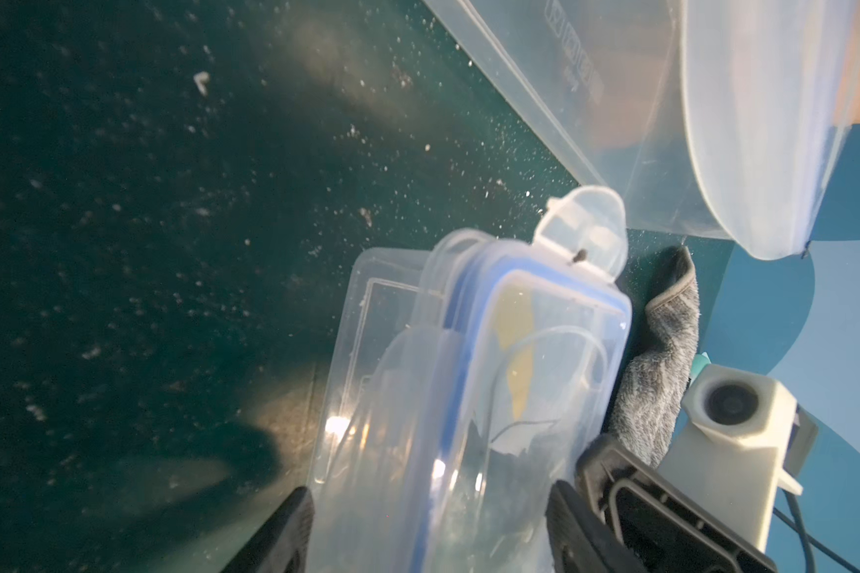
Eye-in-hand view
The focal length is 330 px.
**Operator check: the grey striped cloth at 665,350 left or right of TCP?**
right

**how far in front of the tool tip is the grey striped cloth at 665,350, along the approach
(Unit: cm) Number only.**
16.5

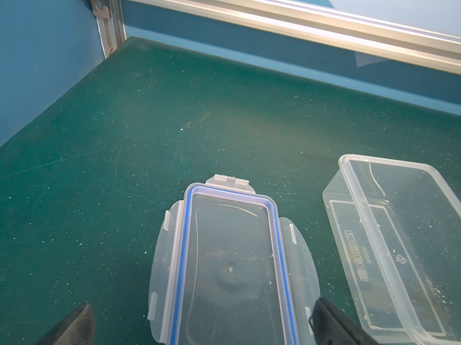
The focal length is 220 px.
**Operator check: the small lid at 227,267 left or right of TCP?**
right

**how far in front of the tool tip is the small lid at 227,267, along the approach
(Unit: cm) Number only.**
6.0

